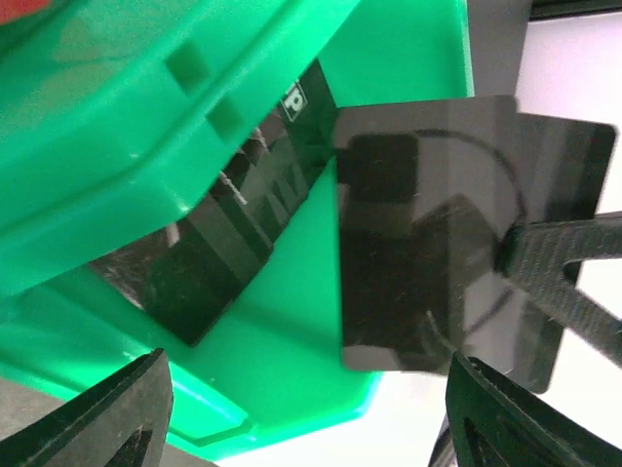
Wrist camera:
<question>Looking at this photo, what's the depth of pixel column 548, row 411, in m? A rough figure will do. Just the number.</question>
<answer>0.06</answer>
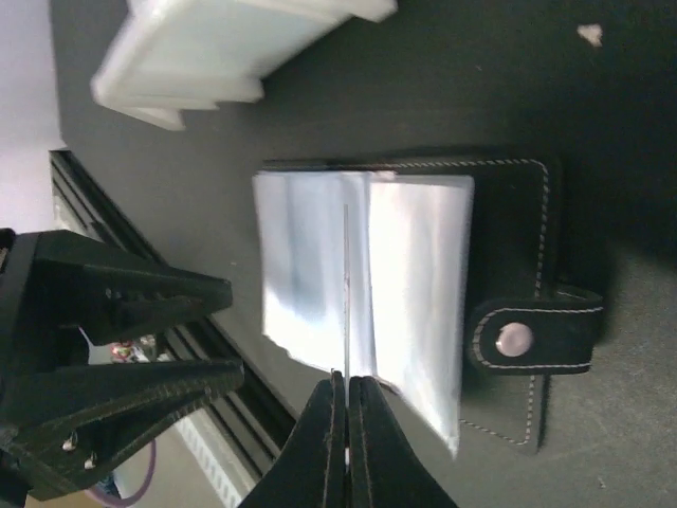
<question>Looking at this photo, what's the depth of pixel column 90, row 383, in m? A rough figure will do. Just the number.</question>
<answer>0.14</answer>
